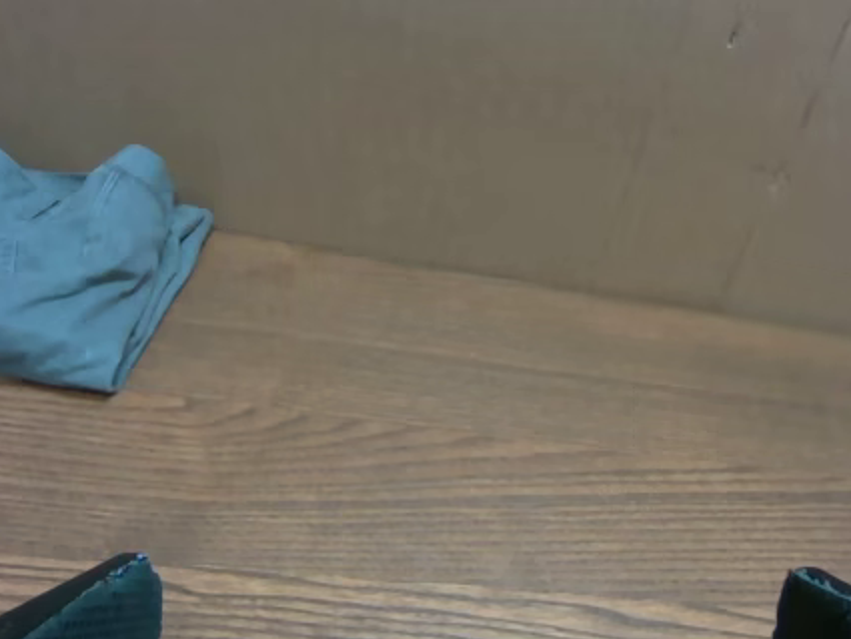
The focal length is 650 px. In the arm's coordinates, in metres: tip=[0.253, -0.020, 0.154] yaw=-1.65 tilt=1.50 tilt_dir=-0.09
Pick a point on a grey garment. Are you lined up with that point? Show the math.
Grey garment: pixel (11, 269)
Where the gripper would land if lowered straight down: below the picture
Offset right in the picture: about -0.247 m
Offset up in the picture: about 0.284 m
Picture right, in the arm's axes = (cos(yaw), sin(yaw)) = (cos(-1.65), sin(-1.65)) = (-0.079, -0.997)
Picture up, in the arm's axes = (-sin(yaw), cos(yaw)) = (0.997, -0.079)
Move = offset right * picture right + offset up * picture up = -0.247 * (-0.079, -0.997) + 0.284 * (0.997, -0.079) = (0.303, 0.224) m
Target = tip + move = (0.253, -0.020) + (0.303, 0.224) = (0.556, 0.204) m
Distance to move = sqrt(0.303^2 + 0.224^2) = 0.377 m
Lined up (within 0.02 m)? 0.377 >= 0.02, so no
